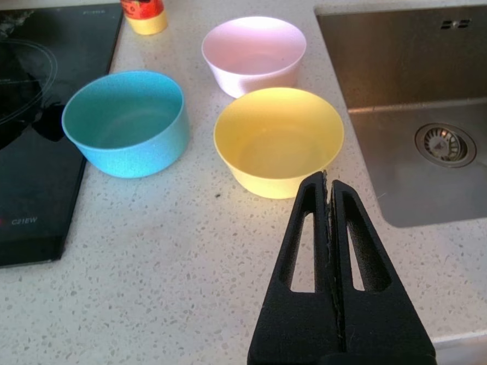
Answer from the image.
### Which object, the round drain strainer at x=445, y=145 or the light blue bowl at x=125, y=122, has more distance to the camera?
The round drain strainer.

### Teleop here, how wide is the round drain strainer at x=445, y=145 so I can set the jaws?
11.2 cm.

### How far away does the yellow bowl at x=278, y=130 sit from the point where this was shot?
37.9 cm.

